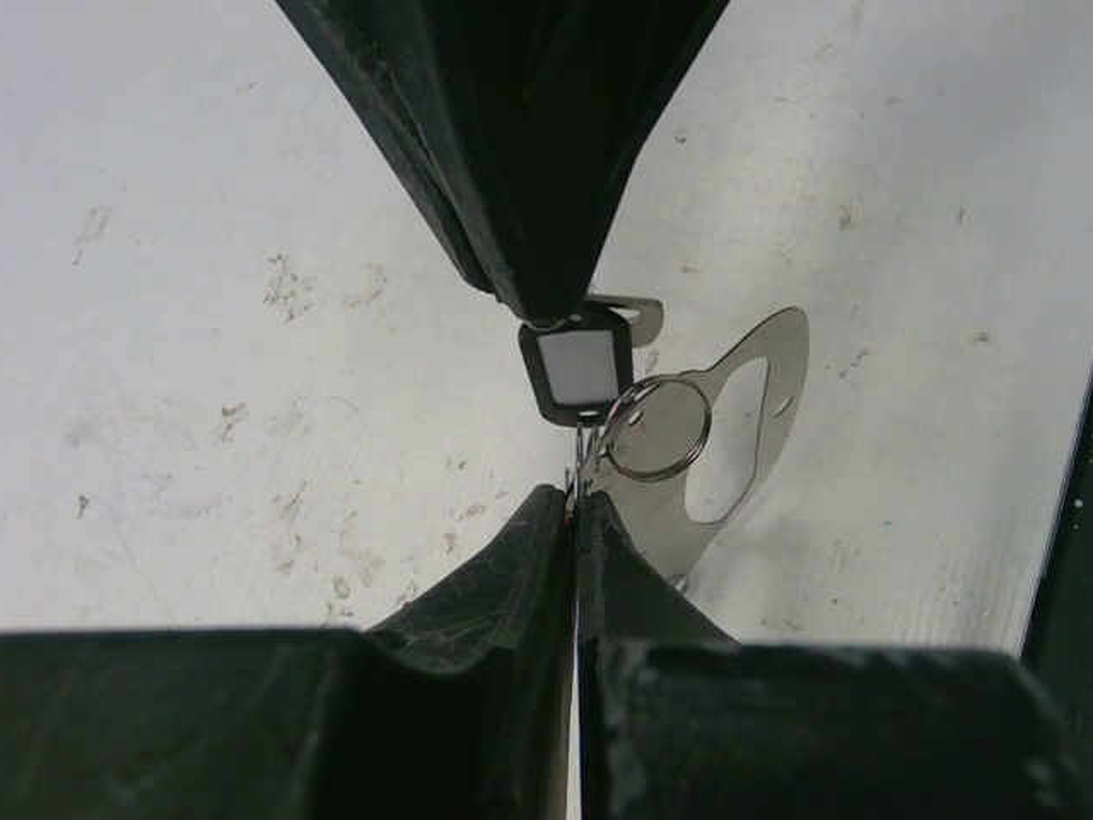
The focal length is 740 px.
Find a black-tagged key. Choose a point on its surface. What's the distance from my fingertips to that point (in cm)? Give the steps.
Where the fingertips would meet: at (574, 503), depth: about 14.9 cm
Black-tagged key: at (576, 354), depth: about 12.2 cm
Forward = object depth - fingertip depth = 12.2 - 14.9 = -2.7 cm
Right of the fingertips: about 0.1 cm
Down from the fingertips: about -2.7 cm
Distance = sqrt(forward^2 + right^2 + down^2) = sqrt((-2.7)^2 + 0.1^2 + (-2.7)^2) = 3.8 cm
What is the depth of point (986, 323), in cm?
27.4
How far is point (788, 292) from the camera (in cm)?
29.7
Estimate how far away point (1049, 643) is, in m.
0.248
